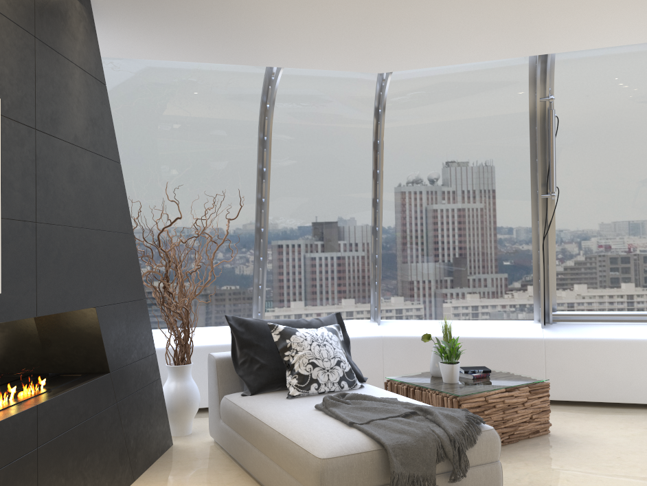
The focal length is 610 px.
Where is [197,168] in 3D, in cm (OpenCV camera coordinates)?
(-120, -71, 580)

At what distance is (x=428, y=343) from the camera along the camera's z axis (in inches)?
237

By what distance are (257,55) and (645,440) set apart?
4047 mm

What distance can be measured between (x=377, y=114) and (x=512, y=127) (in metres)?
1.30

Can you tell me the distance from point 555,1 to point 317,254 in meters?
3.45

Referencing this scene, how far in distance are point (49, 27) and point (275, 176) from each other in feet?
10.4

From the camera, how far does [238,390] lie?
4.66 metres

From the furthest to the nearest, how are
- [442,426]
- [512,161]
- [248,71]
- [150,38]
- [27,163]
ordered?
[512,161] > [248,71] > [150,38] > [442,426] > [27,163]

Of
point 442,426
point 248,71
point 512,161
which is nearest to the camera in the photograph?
point 442,426

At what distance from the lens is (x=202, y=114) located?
18.6 feet

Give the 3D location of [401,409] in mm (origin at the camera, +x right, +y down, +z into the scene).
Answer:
(459, 979, 3591)

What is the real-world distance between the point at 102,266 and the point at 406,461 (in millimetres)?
2009

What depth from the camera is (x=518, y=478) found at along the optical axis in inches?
151

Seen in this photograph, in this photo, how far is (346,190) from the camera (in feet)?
20.5

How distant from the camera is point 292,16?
3.75 metres

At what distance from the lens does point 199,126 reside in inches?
225

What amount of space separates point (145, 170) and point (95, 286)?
2.47m

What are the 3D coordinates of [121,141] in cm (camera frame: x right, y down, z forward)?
(-185, -92, 556)

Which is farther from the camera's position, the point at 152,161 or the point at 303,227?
the point at 303,227

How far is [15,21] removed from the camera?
8.82ft

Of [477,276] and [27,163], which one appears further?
[477,276]

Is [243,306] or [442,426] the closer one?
[442,426]

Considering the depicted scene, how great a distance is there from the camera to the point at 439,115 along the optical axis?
5.95 metres
